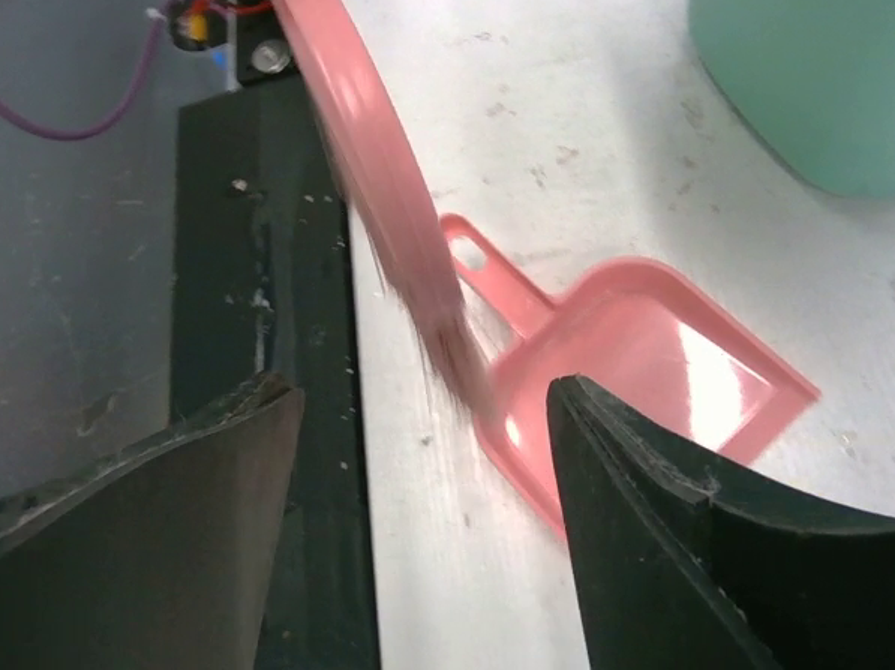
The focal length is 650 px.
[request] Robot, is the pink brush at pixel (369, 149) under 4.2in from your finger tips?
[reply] Yes.
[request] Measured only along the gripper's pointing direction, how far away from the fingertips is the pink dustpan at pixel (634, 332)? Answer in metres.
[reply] Close to 0.140m.
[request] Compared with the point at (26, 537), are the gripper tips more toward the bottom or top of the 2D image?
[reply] The gripper tips are closer to the top edge than the point at (26, 537).
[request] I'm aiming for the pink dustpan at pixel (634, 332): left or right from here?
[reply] My answer: right.
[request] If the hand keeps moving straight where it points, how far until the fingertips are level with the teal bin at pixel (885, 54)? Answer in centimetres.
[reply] 14.7cm.
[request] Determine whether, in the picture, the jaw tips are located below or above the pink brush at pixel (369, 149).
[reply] The jaw tips appear below the pink brush at pixel (369, 149) in the picture.
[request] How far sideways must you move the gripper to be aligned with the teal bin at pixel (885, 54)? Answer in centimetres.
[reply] About 17.4cm to the right, I think.
